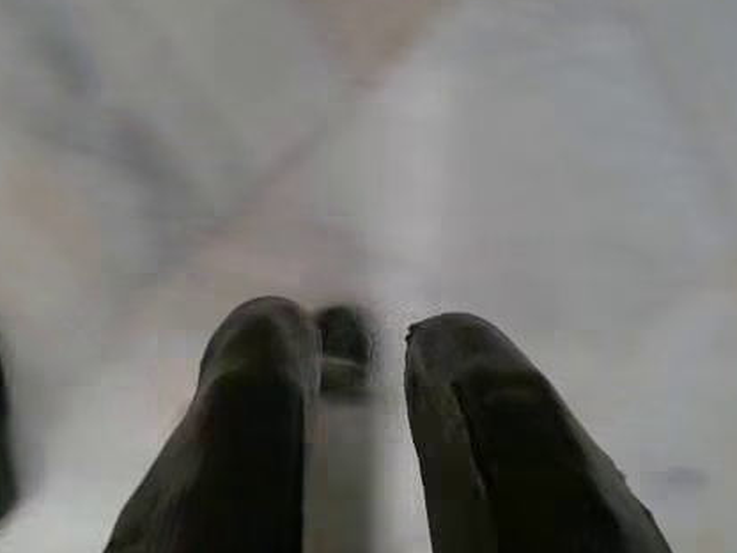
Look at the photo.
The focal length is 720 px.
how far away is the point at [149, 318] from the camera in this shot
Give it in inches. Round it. 25 in
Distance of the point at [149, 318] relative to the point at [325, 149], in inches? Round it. 8 in
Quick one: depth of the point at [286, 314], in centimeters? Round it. 9 cm
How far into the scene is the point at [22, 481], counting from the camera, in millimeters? 635 mm
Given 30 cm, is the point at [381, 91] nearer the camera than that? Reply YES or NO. NO
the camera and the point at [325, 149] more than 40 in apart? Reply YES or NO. NO
